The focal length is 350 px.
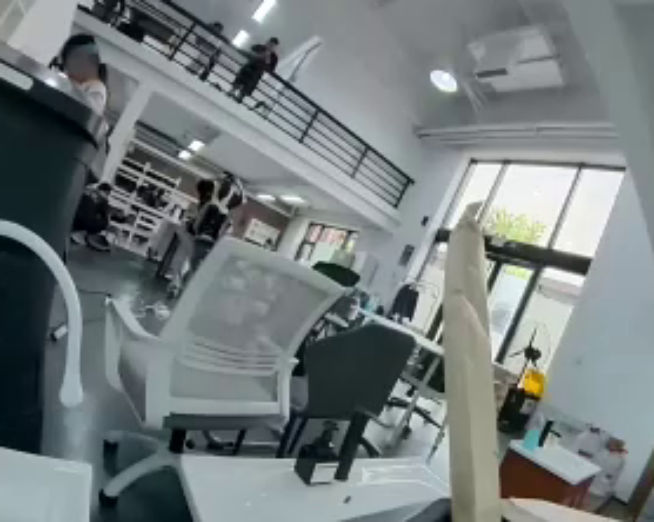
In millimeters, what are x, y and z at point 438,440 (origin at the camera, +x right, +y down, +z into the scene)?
(806, 1414, 2462)

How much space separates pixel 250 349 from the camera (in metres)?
1.084

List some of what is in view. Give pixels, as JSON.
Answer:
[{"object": "box", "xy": [471, 419]}]

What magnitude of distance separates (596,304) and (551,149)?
287.2 centimetres

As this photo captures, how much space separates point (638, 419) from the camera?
276.2 centimetres

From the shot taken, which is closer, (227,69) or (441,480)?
(441,480)

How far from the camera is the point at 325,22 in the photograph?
5907 mm

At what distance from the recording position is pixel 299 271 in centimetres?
99.3

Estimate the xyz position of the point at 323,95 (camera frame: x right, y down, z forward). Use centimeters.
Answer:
(-18.0, -290.7, 638.0)

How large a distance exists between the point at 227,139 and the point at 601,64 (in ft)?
19.372

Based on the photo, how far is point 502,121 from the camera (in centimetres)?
551.9

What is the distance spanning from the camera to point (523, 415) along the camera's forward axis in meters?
3.873

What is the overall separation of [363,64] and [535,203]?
13.039 feet

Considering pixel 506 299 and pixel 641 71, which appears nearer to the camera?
pixel 641 71

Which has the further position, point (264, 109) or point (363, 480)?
point (264, 109)

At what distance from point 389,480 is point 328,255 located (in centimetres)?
691.6

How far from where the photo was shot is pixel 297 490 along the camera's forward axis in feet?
2.179

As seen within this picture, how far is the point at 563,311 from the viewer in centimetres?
422.1
